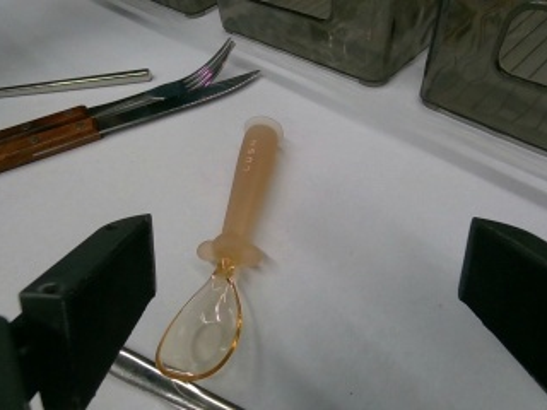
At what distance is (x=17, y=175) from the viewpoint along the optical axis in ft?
0.705

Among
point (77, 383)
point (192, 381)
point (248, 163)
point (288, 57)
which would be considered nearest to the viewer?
point (77, 383)

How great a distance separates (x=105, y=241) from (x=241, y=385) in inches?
3.05

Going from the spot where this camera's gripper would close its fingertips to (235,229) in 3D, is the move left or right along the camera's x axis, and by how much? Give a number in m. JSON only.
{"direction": "left", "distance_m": 0.025}

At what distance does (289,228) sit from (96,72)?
21.4 cm

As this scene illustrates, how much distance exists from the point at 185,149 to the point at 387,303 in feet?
0.440

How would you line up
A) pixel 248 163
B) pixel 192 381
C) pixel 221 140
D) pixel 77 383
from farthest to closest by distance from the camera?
pixel 221 140 → pixel 248 163 → pixel 192 381 → pixel 77 383

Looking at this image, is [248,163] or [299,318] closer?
[299,318]

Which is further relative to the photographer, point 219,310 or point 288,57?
point 288,57

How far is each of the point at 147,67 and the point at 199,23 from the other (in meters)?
0.068

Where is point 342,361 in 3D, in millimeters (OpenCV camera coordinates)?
(24, 54, 128)

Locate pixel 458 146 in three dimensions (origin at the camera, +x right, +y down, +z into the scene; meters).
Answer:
(0.092, -0.029, 0.185)

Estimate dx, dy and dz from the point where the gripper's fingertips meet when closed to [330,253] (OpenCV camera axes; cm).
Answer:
(1.6, 1.4, 4.3)

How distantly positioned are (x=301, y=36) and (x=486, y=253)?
0.645 ft

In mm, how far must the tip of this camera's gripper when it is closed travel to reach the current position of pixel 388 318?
54

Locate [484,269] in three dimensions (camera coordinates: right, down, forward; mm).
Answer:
(48, 15, 85)

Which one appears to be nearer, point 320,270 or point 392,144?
point 320,270

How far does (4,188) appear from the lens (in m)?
0.209

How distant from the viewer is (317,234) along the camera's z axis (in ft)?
0.534

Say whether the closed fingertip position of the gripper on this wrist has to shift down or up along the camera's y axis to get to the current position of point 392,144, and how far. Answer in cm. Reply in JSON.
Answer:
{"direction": "up", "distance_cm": 3.8}

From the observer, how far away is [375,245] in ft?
0.510

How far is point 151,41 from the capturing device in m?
0.301

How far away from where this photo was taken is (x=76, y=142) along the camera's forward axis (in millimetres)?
220

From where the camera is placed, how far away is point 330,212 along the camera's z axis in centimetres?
16.9

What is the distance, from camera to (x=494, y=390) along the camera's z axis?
0.381 feet

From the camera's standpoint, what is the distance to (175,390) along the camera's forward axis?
127 millimetres

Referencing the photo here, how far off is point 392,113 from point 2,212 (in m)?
0.219
